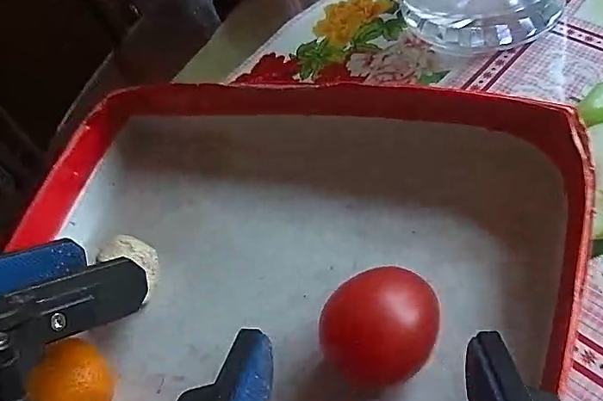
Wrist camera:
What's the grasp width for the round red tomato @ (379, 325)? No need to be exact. About 3 cm
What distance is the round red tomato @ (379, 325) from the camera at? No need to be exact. About 13 cm
